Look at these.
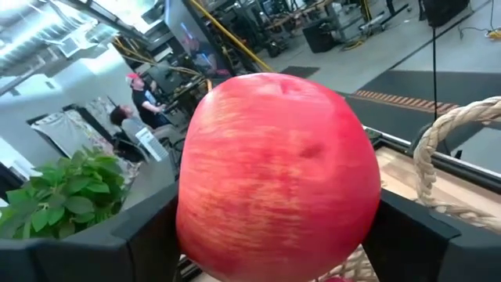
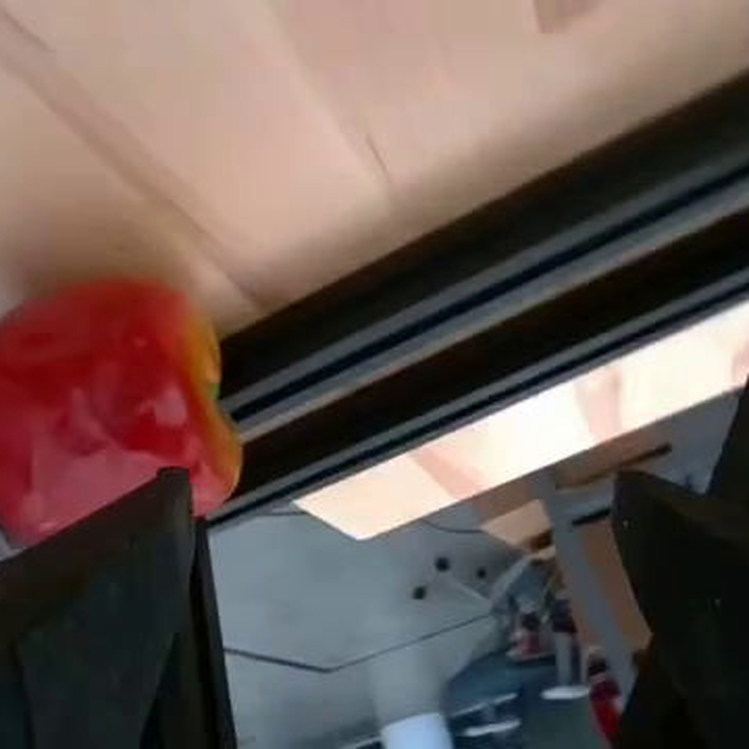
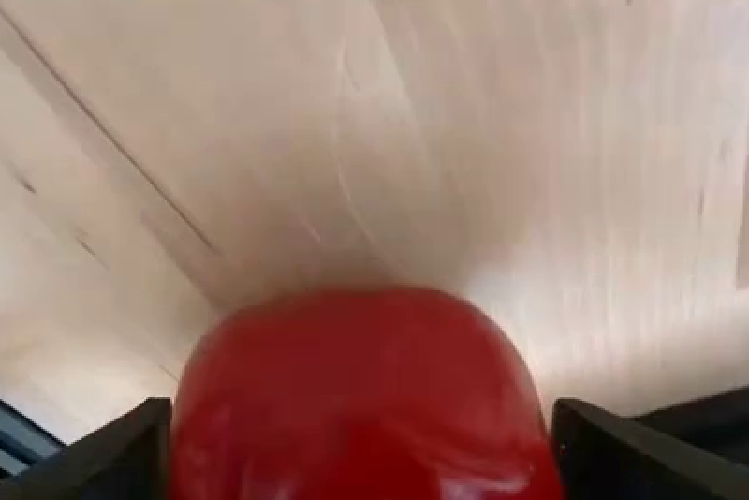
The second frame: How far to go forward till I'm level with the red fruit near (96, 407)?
32 mm
